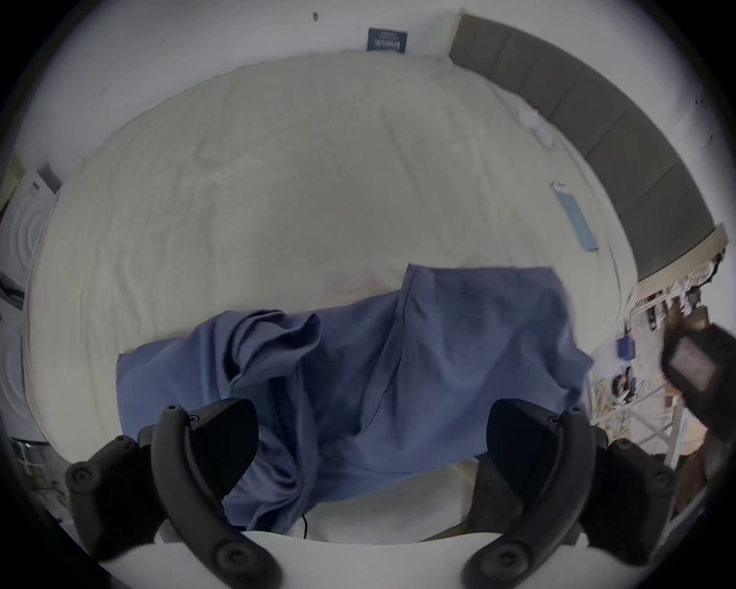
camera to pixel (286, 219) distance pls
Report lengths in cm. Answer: 16.4
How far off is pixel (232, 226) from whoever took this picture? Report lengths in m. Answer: 0.156
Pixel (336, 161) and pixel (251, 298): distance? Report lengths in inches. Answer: 6.1
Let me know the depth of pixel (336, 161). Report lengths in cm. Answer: 19.2
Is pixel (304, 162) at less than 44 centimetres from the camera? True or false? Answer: true
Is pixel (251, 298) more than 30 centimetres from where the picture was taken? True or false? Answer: false
